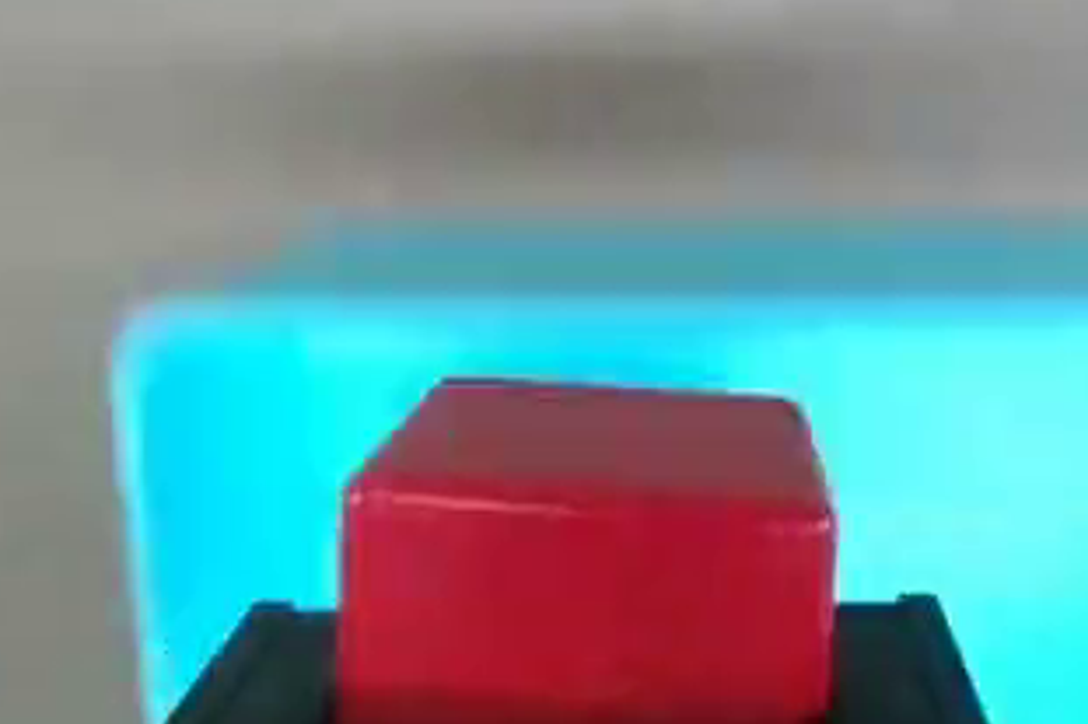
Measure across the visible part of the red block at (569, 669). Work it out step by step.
True size ≈ 4.3 cm
Opposite edges: (337, 657), (830, 683)
Apparent size = √((830 − 337)² + (683 − 657)²) = 494 px
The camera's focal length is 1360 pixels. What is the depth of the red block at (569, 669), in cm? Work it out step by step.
Distance = focal length × true size ÷ apparent size = 1360 × 4.3 ÷ 494 = 11.8 cm
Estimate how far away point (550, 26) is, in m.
0.326
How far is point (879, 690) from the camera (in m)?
0.120
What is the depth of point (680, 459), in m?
0.129
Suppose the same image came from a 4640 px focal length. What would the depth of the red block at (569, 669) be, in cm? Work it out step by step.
Distance = focal length × true size ÷ apparent size = 4640 × 4.3 ÷ 494 = 40.4 cm
